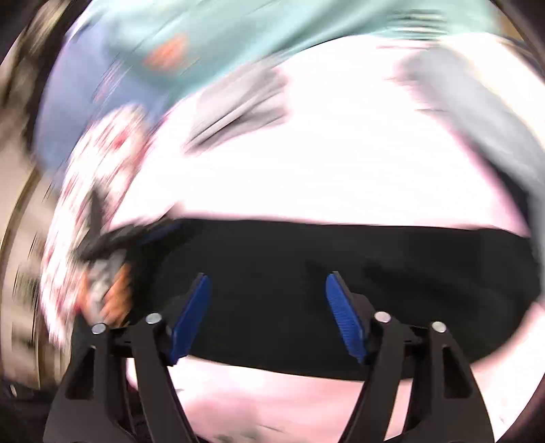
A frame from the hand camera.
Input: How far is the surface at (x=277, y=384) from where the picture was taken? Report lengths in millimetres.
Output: 160 millimetres
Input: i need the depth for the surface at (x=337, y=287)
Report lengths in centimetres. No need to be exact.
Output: 10 centimetres
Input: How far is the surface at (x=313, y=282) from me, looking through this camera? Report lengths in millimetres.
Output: 209 millimetres
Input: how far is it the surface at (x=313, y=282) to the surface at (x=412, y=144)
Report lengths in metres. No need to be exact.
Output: 0.24 metres
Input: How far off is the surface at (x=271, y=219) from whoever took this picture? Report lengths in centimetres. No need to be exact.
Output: 28 centimetres
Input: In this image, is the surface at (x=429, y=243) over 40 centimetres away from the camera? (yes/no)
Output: No
